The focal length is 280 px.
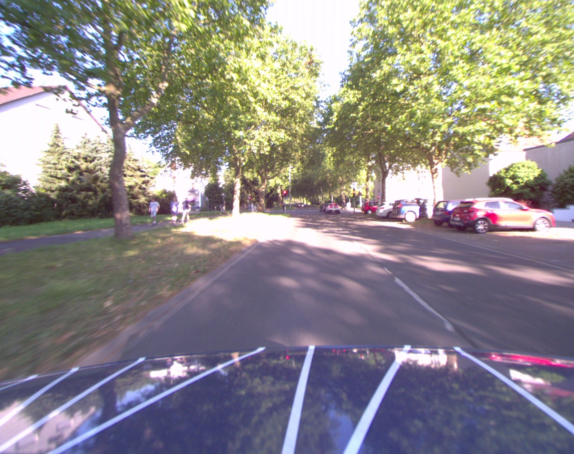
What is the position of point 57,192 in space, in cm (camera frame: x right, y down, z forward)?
(-2012, -318, 2702)

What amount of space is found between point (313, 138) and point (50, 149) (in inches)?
926

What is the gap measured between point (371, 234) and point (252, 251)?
20.8 feet

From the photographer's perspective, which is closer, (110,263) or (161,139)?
(110,263)

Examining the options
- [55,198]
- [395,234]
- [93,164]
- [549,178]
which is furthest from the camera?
[93,164]

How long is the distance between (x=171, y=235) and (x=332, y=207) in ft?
83.6

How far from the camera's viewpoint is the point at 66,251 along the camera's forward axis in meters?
9.25

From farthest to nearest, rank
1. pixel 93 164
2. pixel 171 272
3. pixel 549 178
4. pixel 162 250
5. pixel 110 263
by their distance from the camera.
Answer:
pixel 93 164 → pixel 549 178 → pixel 162 250 → pixel 110 263 → pixel 171 272

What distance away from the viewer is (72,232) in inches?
560

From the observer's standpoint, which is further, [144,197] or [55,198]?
[144,197]

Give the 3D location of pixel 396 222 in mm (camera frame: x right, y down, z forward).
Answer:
(8069, -319, 19924)

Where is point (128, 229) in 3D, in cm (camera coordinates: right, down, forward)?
(-536, 4, 1033)

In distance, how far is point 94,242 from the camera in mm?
10821

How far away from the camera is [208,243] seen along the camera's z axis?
10.9 meters

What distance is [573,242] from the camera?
8821mm

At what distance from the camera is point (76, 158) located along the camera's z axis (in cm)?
2902

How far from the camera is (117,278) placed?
20.1ft

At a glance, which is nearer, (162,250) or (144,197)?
(162,250)

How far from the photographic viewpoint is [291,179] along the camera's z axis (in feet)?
221

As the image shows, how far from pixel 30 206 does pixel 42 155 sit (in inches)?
423

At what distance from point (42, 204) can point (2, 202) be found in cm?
625

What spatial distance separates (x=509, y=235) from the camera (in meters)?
11.3

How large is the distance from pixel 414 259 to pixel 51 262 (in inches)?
373
